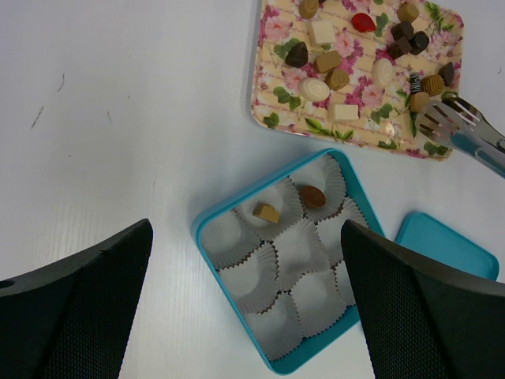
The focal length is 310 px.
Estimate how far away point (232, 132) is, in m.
0.352
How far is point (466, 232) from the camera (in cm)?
45.1
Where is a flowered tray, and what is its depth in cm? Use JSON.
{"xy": [384, 126], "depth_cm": 40.7}
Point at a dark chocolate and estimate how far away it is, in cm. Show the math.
Pixel: (404, 29)
Edge pixels: (390, 31), (413, 29)
Apparent size = √((413 − 390)² + (31 − 29)²) = 23 px
Physical size ≈ 2.8 cm
Distance = focal length × physical size / apparent size = 310 × 2.8 / 23 = 37.7 cm
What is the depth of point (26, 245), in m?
0.295
